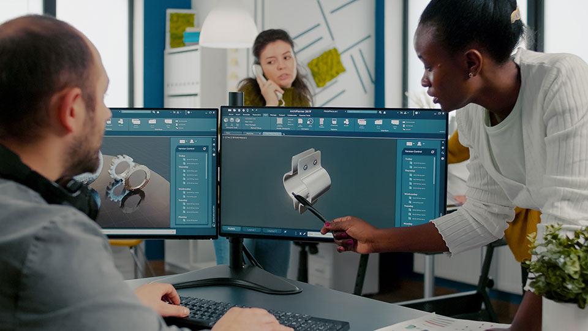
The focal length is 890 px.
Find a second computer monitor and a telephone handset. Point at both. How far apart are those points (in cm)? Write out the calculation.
Second computer monitor: at (329, 169), depth ≈ 207.9 cm
Telephone handset: at (264, 80), depth ≈ 354.7 cm
Gap in the image plane ≈ 40.2 cm
Depth gap = 354.7 - 207.9 = 146.8 cm
Straight-line distance = √(gap in the image plane² + depth gap²) = √(40.2² + 146.8²) = 152.2 cm
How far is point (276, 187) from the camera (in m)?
2.11
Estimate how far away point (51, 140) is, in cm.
144.7
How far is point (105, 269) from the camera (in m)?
1.38
